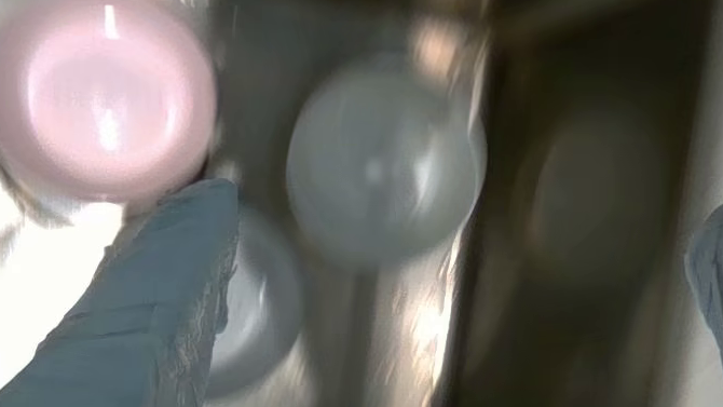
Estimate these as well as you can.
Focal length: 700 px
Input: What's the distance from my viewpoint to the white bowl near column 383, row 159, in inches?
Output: 17.6 inches
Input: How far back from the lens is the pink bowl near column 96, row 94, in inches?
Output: 16.2 inches
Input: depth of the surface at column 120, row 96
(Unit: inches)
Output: 16.3 inches
